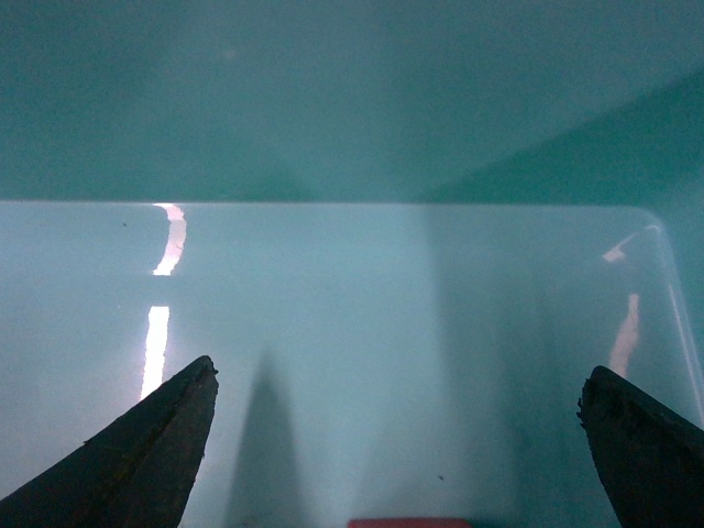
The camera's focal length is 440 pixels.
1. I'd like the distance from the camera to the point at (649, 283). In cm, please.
13.7 cm.
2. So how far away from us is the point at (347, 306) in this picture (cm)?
13.0 cm.
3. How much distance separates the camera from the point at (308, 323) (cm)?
12.7 cm.
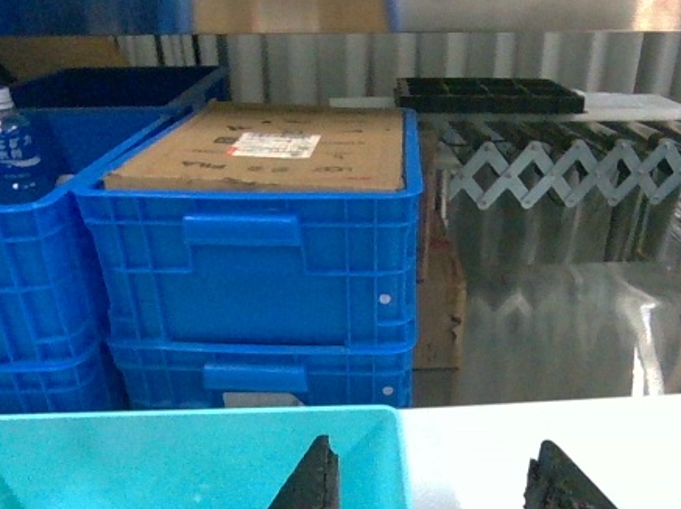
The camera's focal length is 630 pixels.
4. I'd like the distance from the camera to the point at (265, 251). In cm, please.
58.6 cm.
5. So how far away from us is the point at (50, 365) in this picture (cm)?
60.2 cm.
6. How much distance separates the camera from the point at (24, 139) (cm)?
86.2 cm.
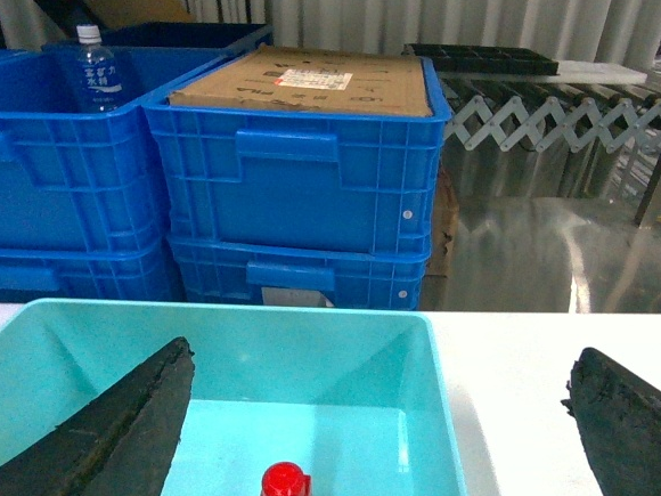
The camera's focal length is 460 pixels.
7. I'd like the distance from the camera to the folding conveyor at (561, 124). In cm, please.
132.4 cm.
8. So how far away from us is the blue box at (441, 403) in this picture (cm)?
27.7 cm.
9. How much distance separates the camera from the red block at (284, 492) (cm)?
27.2 cm.
